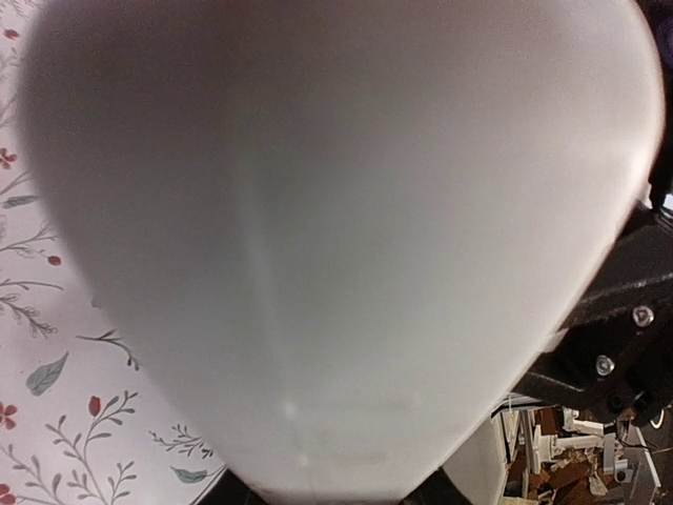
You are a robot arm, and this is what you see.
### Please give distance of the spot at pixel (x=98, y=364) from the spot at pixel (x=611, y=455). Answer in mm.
1007 millimetres

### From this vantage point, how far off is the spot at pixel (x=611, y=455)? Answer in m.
0.583 metres

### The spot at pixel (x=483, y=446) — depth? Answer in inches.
25.9 inches

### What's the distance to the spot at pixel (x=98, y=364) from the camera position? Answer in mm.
168 millimetres

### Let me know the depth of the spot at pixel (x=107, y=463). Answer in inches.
5.9 inches

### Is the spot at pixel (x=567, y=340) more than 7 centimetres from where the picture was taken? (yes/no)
Yes

